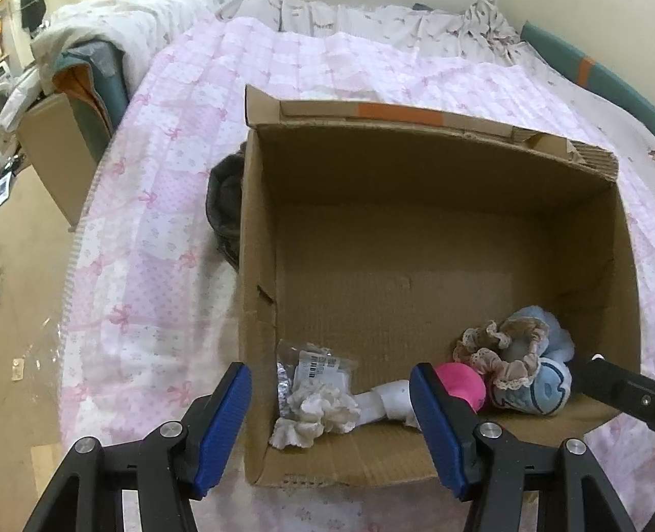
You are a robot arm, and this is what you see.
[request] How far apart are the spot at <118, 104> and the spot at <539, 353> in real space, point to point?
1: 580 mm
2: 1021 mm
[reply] 1: 580 mm
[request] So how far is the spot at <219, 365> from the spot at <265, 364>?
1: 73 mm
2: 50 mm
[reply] 1: 73 mm
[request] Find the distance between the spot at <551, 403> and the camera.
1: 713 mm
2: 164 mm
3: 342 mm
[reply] 2: 164 mm
